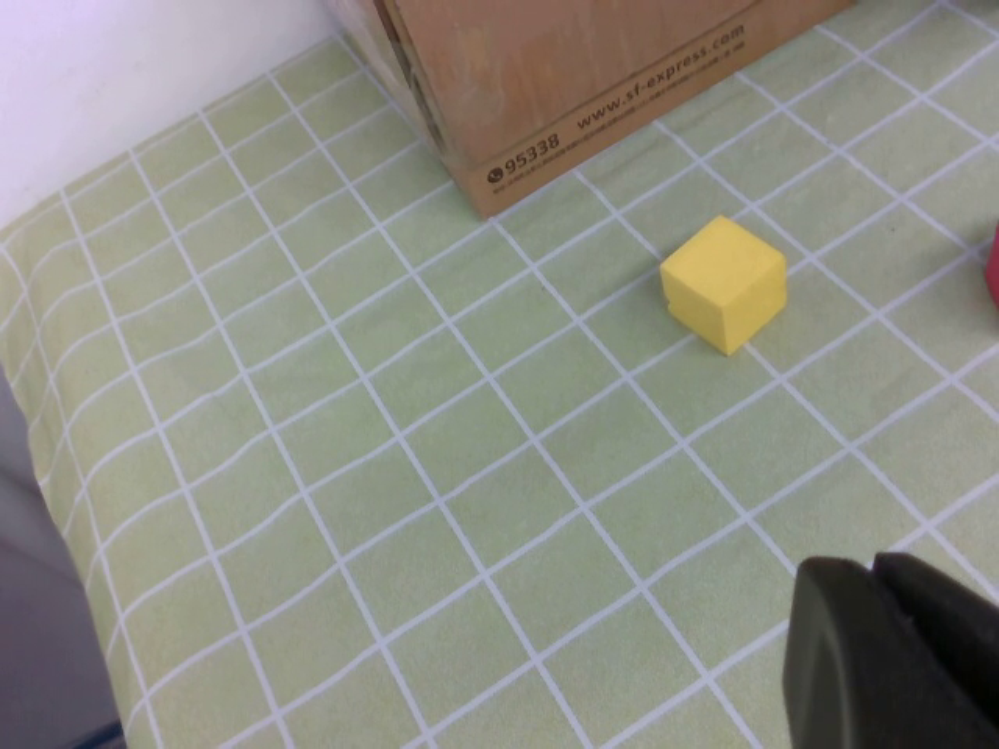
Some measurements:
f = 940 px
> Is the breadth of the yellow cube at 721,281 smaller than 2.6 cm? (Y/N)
N.
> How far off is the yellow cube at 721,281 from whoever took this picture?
About 15.0 in from the camera.
